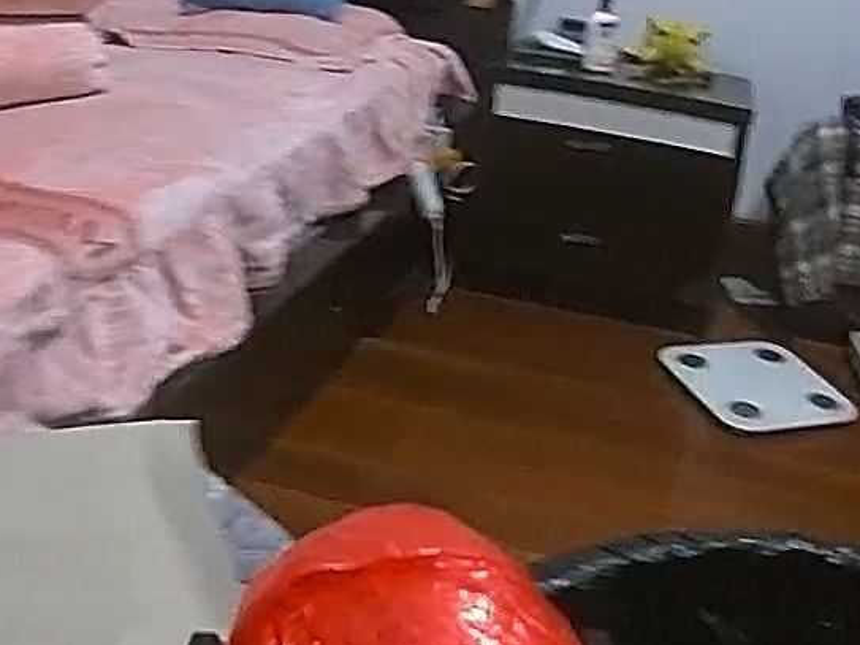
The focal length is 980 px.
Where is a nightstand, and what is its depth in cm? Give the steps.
Position in the image: (599, 198)
Endpoints: (464, 153), (733, 208)
Apparent span = √((733 − 464)² + (208 − 153)²) = 275 px
True span ≈ 52.4 cm
Distance = focal length × true span / apparent span = 980 × 52.4 / 275 = 186.7 cm
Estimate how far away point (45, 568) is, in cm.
40.1
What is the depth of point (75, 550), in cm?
41.4
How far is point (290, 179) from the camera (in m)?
1.318
